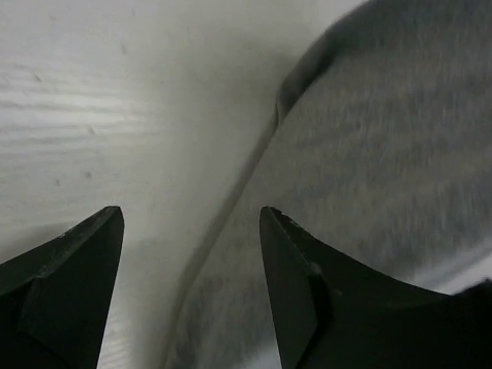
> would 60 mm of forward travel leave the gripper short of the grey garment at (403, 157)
No
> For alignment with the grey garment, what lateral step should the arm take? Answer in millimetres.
Right: 93 mm
